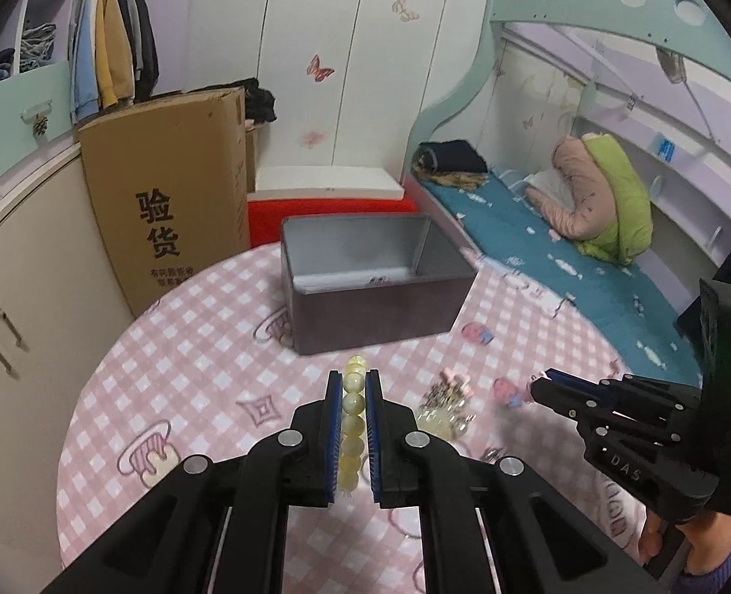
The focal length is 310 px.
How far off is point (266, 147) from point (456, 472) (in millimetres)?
1544

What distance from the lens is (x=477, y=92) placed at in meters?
1.30

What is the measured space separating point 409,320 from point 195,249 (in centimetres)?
79.1

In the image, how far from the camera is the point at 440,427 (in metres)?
0.20

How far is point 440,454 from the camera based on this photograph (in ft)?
0.24

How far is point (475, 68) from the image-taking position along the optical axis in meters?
1.18

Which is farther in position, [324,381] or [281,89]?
[281,89]

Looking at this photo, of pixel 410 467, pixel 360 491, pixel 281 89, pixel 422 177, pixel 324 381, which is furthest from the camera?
pixel 422 177

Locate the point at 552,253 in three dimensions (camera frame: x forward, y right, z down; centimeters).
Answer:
(108.3, 76.5, -18.0)

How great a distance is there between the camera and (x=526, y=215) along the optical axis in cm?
131.5

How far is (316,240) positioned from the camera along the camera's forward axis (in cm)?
27.2

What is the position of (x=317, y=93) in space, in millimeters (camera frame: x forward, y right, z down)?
(1188, -214, -947)

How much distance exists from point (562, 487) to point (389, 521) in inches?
5.61

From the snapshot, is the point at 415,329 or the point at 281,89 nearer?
the point at 415,329

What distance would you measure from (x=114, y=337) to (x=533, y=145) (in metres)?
2.35

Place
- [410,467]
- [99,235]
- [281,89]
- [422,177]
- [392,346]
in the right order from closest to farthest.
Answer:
[410,467]
[392,346]
[99,235]
[281,89]
[422,177]

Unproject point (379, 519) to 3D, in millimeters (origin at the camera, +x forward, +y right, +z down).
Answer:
(151, 9, 135)

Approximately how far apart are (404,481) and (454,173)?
147.0 centimetres

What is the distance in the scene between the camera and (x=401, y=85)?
48.69 inches

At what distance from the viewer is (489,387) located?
0.23 metres

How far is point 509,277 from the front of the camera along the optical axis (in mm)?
360

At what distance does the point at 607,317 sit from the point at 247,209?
53.47 inches
